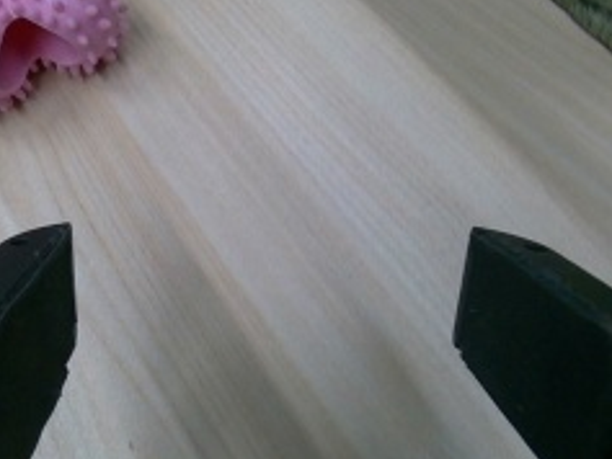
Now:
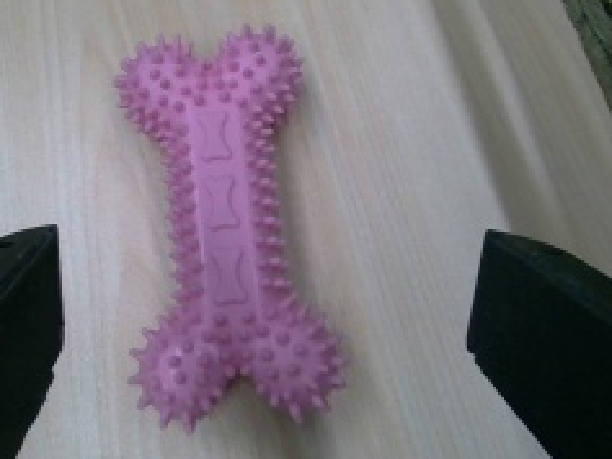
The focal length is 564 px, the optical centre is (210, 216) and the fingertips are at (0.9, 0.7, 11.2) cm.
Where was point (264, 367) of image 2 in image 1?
[38, 6]
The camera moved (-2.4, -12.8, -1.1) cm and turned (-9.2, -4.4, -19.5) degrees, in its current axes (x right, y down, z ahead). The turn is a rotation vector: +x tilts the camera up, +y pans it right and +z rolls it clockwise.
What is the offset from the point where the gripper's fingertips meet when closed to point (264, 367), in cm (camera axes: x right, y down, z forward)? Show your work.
In image 1: (38, 6)
Lens distortion: small
Corrected for the turn = (38, 6) rotated by (9.2, 4.4, 19.5) degrees = (172, -141)
Disparity in y = -141 - 367 = -508 px
Pixels from centre = -141 - 216 = -357 px
Depth = (focal length * move down - pixels from centre * move ahead) / disparity = (564 * (-12.8) - (-357) * (-1.1)) / (-508) = (-7219.2 - 392.7) / (-508) = -7611.9 / (-508) = 15.0 cm
Right of the camera = (x - centre x) * depth / focal length = (264 - 210) * 15.0 / 564 = 1.4 cm
Down from the camera = (y - centre y) * depth / focal length = (367 - 216) * 15.0 / 564 = 4.0 cm
From the fingertips = (right, down, depth) - fingertips = (1.4, 4.0, 15.0) - (0.9, 0.7, 11.2) = (0.5, 3.3, 3.8) cm
Is that point where the fingertips would close? no
